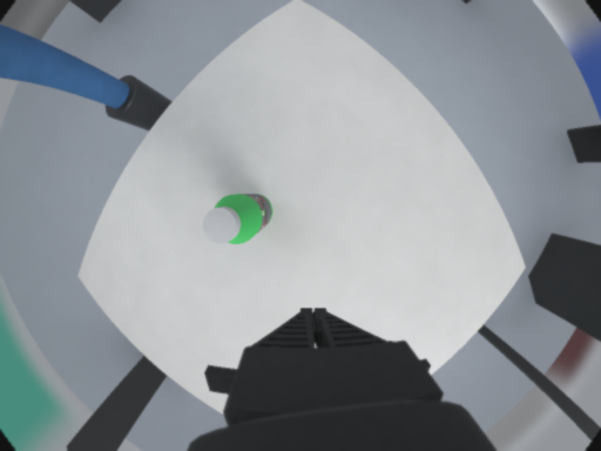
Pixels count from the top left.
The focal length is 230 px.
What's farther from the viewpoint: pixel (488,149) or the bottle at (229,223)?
Pixel (488,149).

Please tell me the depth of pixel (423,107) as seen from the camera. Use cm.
29.7 cm.

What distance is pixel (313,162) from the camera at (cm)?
31.4 cm.

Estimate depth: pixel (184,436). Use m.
1.437 m.

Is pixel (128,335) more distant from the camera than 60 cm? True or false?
False.

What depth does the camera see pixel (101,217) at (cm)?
32.8 cm.

